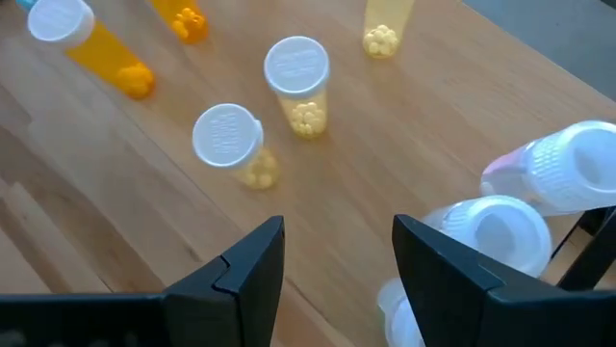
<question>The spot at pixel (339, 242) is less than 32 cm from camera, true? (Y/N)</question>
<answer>Y</answer>
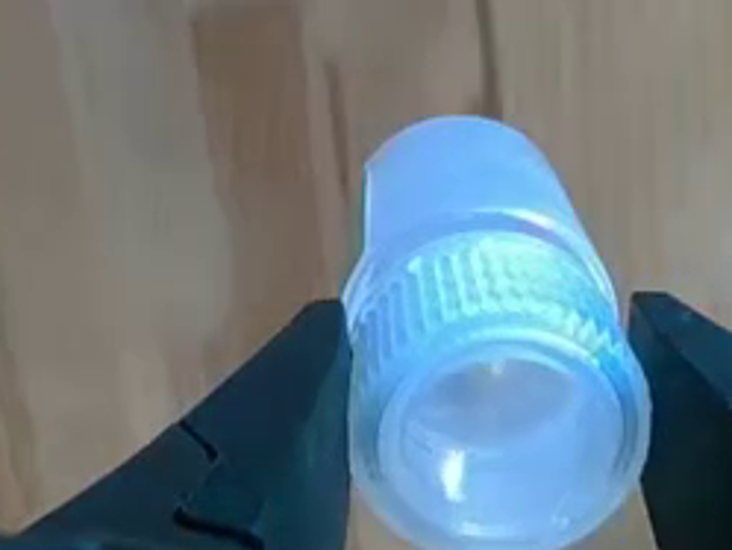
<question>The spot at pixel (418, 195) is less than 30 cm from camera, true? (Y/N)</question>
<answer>Y</answer>
